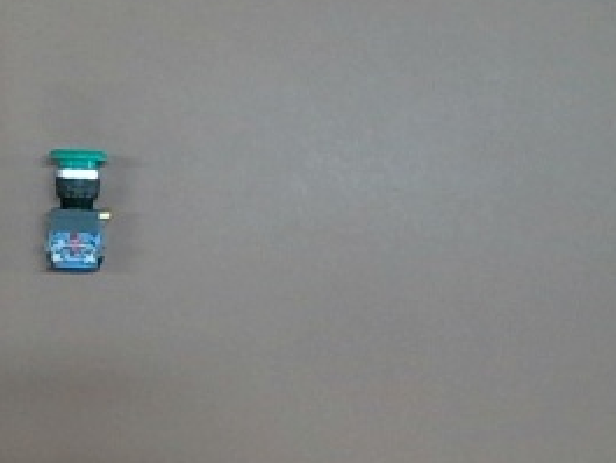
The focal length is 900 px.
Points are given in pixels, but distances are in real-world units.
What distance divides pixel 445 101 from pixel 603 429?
0.836ft

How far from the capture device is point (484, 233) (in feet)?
2.105

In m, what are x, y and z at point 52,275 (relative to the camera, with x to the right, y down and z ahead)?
(-0.175, 0.030, 0.603)

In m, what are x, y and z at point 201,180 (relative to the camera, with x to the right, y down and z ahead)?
(-0.074, -0.034, 0.616)

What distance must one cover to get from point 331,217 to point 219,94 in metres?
0.112

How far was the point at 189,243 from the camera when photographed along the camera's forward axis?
0.615m

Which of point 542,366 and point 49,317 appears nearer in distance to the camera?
point 49,317

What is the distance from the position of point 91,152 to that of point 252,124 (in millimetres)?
110

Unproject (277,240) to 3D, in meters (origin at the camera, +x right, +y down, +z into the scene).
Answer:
(-0.022, 0.007, 0.623)

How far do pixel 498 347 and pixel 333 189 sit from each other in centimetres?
15.9

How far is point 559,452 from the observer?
0.649 meters

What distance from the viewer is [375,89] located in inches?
24.87

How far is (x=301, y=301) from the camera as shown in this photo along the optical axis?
0.625 m

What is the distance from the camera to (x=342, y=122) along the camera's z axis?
0.629m

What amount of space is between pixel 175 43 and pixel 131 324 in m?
0.192

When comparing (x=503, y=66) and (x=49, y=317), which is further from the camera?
(x=503, y=66)

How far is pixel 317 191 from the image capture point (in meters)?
0.627

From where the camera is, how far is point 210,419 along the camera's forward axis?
617mm

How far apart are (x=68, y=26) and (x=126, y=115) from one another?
70mm

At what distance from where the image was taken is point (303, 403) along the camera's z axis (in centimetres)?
62.5

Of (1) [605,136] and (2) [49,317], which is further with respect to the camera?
(1) [605,136]
